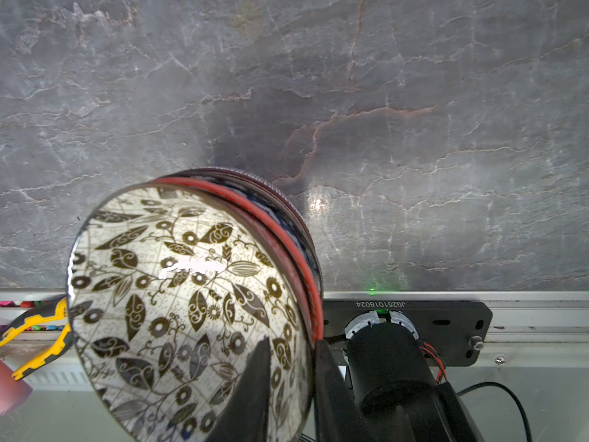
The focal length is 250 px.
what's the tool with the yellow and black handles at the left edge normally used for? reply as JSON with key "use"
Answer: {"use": "likely gripping or cutting things, as with pliers or scissors"}
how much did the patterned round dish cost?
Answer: can't tell from the photo
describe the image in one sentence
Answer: A gripper's dark fingers reach toward a stack of round dishes, the top one patterned with brown leaves and flowers, against a grey marbled surface with a white rail, a black motor-like part and some wires near the bottom.
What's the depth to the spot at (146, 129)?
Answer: Somewhere near 0.172 metres.
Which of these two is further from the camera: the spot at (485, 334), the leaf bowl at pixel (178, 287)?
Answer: The more distant is the spot at (485, 334).
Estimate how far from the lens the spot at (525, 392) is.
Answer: Approximately 0.275 metres.
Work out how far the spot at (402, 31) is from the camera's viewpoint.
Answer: Estimated at 0.148 metres.
